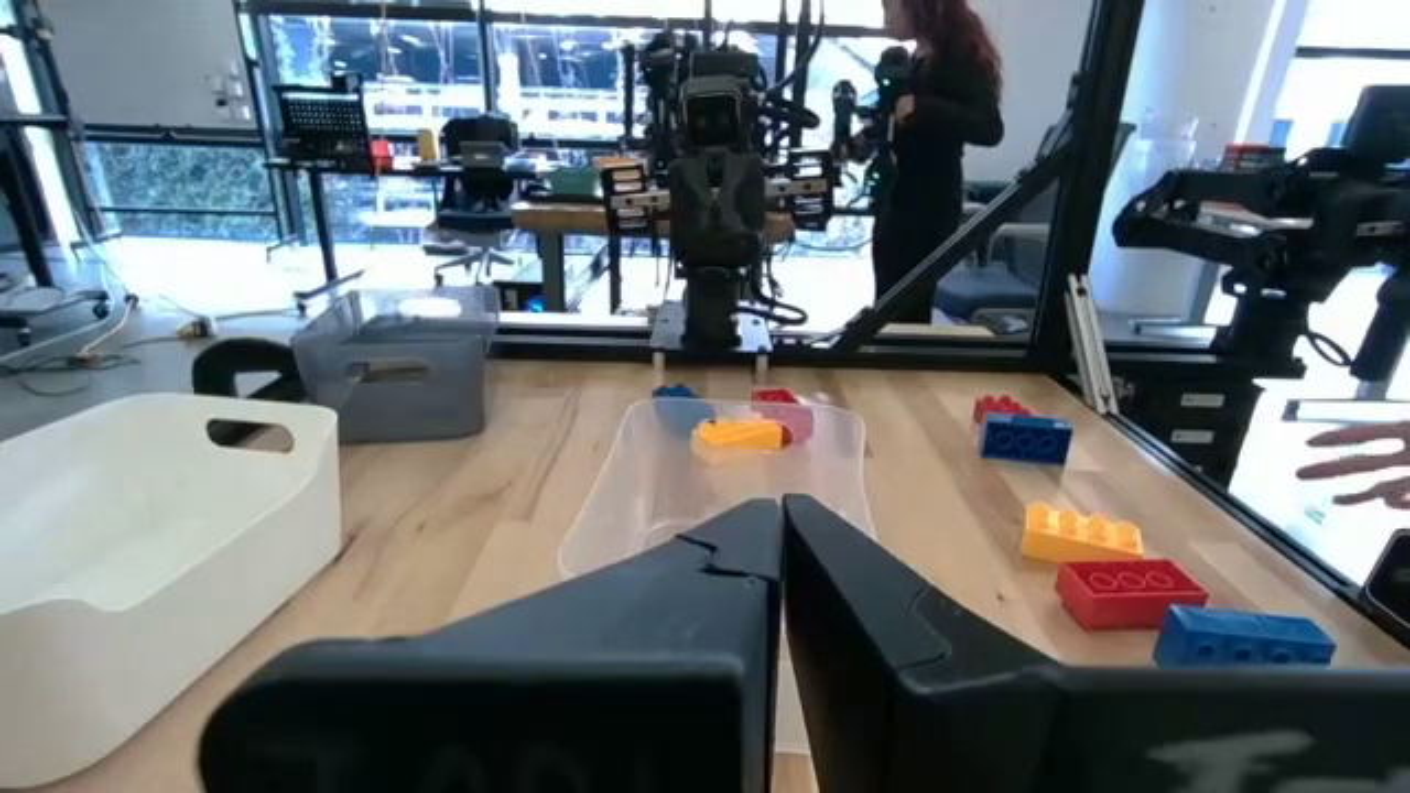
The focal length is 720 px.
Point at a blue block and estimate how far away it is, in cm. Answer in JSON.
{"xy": [1212, 637], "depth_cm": 33.4}
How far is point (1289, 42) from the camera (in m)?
3.47
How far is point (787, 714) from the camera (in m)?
0.32
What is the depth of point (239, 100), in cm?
416.7
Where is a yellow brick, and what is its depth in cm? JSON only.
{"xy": [1065, 538], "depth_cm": 43.1}
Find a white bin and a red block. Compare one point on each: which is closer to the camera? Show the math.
White bin: at (168, 529), depth ≈ 41.5 cm
Red block: at (1118, 595), depth ≈ 37.3 cm
Comparison: 37.3 < 41.5
Closer: red block
